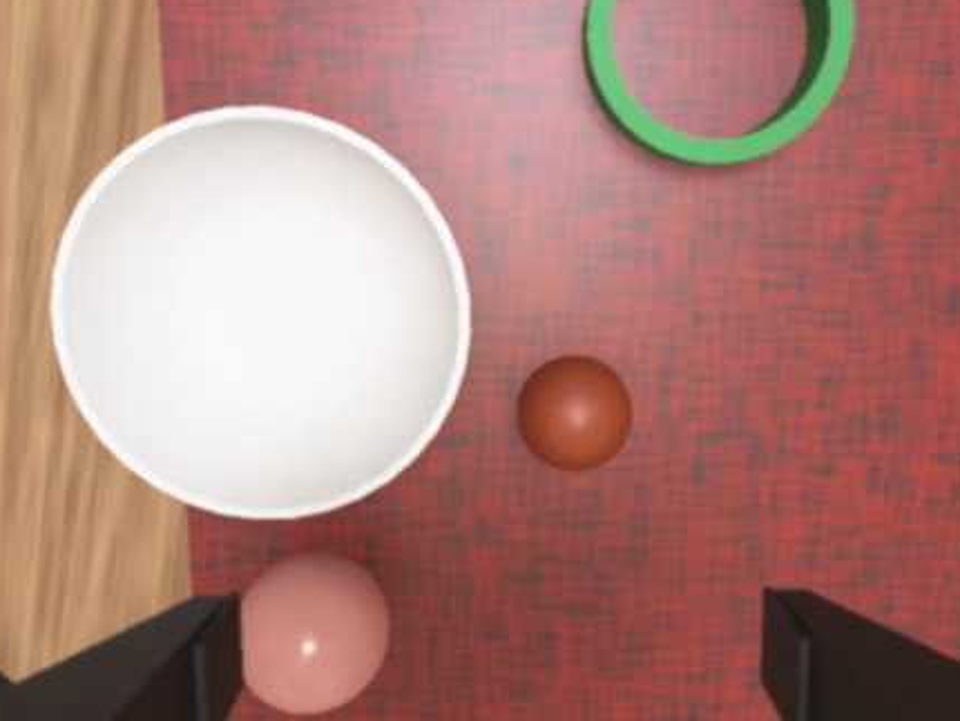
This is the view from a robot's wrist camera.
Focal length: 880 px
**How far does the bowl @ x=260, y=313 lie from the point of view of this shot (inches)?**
13.2 in

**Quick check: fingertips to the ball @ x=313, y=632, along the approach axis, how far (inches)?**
7.0 in

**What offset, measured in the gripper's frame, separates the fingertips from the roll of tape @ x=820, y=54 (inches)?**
right 4.4 in, then up 4.4 in, then forward 8.2 in

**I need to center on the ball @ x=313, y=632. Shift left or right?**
left

